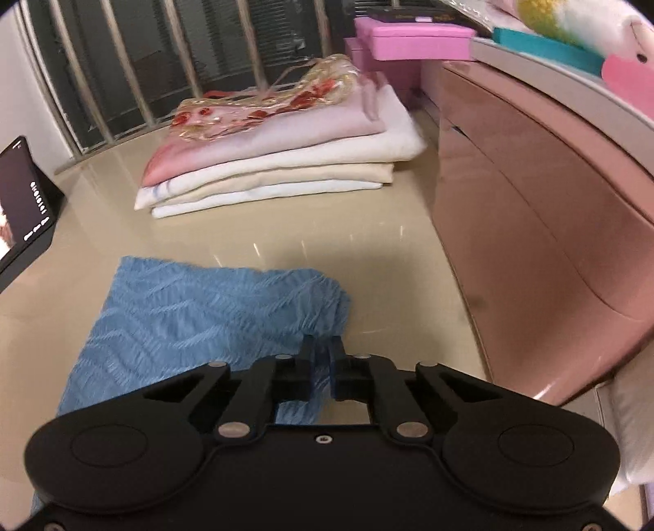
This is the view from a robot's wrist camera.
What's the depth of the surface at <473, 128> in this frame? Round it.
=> About 13 centimeters from the camera.
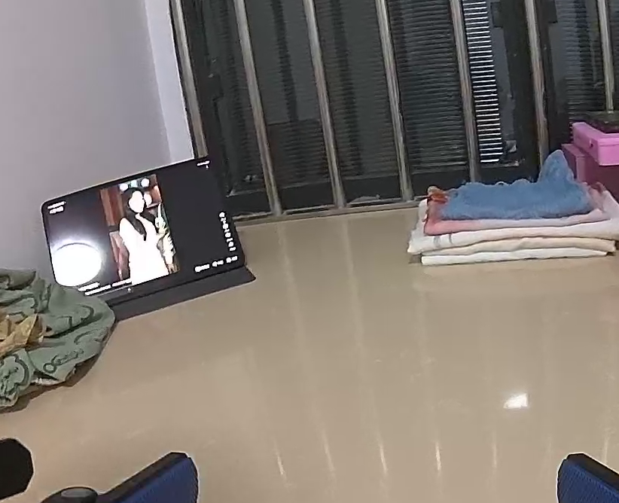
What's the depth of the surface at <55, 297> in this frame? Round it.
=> About 72 centimeters from the camera.
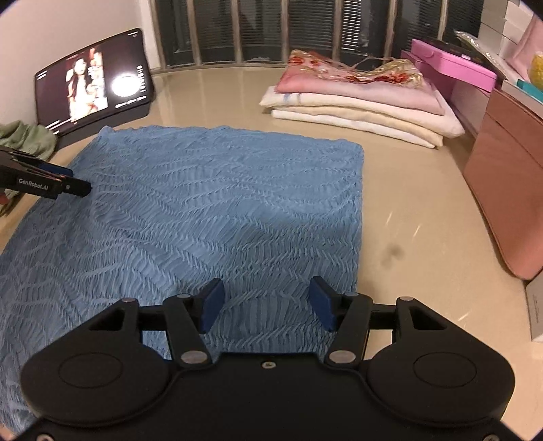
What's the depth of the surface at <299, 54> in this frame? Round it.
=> About 39 centimeters from the camera.
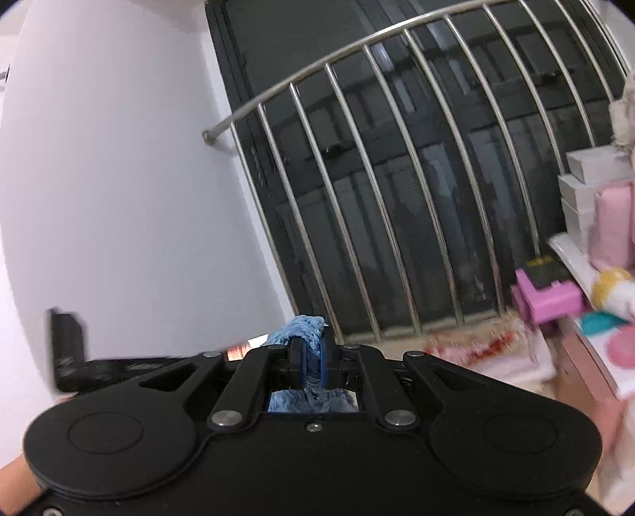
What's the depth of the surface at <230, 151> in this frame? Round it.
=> About 94 centimeters from the camera.
